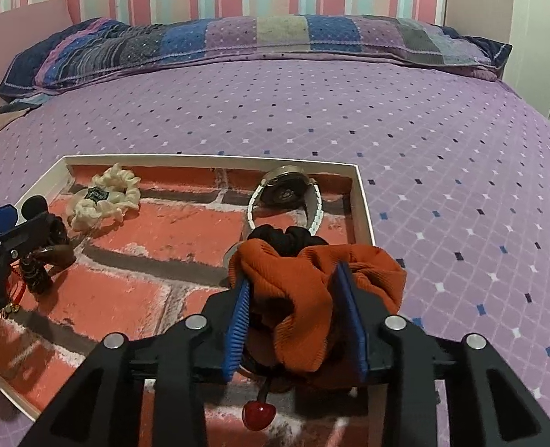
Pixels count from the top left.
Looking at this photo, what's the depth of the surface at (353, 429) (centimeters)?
10.8 centimeters
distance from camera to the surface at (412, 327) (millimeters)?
70 millimeters
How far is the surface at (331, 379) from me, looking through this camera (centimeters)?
10.1 centimeters
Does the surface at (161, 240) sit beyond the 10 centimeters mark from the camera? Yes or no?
yes
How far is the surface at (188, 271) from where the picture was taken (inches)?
7.3 inches
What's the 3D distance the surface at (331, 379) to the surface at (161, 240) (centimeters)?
16.3 centimeters
